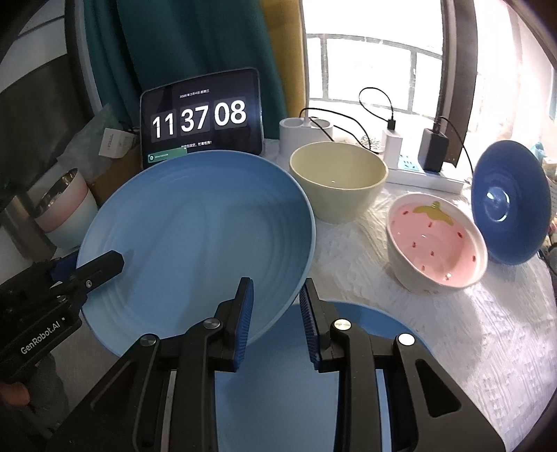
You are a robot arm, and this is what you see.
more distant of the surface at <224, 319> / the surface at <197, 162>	The surface at <197, 162>.
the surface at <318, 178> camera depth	29 centimeters.
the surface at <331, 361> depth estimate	6 centimeters.
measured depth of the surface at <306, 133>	32 centimeters.
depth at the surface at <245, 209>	17 centimeters.
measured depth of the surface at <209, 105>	33 centimeters.
